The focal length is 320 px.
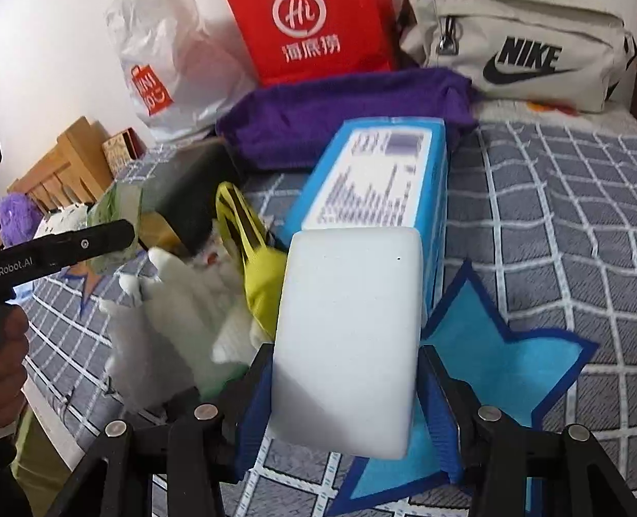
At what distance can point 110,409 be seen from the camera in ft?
0.654

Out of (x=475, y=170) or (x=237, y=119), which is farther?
(x=237, y=119)

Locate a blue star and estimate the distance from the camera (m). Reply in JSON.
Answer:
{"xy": [485, 374], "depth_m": 0.147}

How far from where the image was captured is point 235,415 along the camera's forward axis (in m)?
0.076

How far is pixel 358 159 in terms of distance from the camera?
213 mm

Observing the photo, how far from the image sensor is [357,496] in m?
0.126

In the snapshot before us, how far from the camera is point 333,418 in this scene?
0.095m

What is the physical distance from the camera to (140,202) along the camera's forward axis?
191mm

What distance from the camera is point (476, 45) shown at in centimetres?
31.0

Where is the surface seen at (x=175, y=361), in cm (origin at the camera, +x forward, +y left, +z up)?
(19.5, 10.0, -7.0)

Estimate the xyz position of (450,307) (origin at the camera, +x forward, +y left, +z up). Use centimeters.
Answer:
(18.3, -8.2, -3.0)

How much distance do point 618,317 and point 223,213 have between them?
26.8 cm

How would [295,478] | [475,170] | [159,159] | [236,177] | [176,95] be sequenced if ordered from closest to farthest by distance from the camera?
[295,478]
[475,170]
[236,177]
[176,95]
[159,159]

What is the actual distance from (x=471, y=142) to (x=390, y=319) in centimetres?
27.6

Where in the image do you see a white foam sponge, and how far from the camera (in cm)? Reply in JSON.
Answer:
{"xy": [347, 338], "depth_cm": 10.2}

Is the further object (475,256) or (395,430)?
(475,256)

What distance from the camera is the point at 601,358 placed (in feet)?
0.395

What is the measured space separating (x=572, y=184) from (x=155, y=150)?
66.3 centimetres

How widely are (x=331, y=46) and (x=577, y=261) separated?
1.410ft
